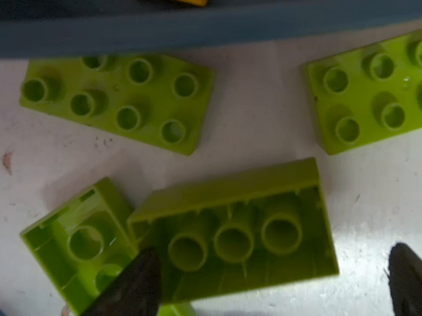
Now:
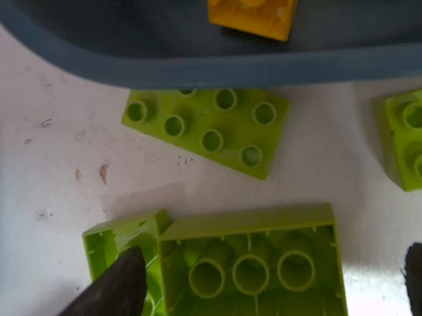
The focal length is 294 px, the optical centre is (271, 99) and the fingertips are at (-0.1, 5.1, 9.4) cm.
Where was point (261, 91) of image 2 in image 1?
[180, 61]
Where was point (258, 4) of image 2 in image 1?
out of view
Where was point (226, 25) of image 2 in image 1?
out of view
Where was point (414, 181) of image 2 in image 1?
[336, 144]
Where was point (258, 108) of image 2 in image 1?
[177, 80]
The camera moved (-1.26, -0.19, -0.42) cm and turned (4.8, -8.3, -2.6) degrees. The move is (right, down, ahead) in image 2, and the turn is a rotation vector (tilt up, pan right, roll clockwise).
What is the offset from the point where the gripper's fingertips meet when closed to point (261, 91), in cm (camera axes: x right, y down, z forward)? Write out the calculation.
Match in image 1: (180, 61)
Lens distortion: small
With the camera's turn undone = (180, 61) rotated by (-4.8, 8.3, 2.6) degrees = (227, 84)
Disparity in x = 227 − 261 = -34 px
Pixels from centre = 227 − 271 = -44 px
Depth = (focal length × move right − pixels from centre × move ahead) ÷ disparity = (294 × (-1.26) − (-44) × (-0.42)) ÷ (-34) = (-370.44 − 18.48) ÷ (-34) = -388.92 ÷ (-34) = 11.4 cm
Right of the camera = (x − centre x) × depth ÷ focal length = (261 − 271) × 11.4 ÷ 294 = -0.4 cm
Down from the camera = (y − centre y) × depth ÷ focal length = (91 − 99) × 11.4 ÷ 294 = -0.3 cm
Offset = (right, down, depth) − fingertips = (-0.4, -0.3, 11.4) − (-0.1, 5.1, 9.4) = (-0.3, -5.4, 2.0) cm
Would closing now pinch that exact spot? no
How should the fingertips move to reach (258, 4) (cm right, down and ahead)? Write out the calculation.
Match in image 1: out of view, so can't triangulate
Depth by eye ≈ 10.4 cm
Right of the camera ≈ -0.4 cm
Down from the camera ≈ -3.2 cm
Offset = (right, down, depth) − fingertips = (-0.4, -3.2, 10.4) − (-0.1, 5.1, 9.4) = (-0.3, -8.3, 1.0) cm
Would closing now pinch that exact spot? no
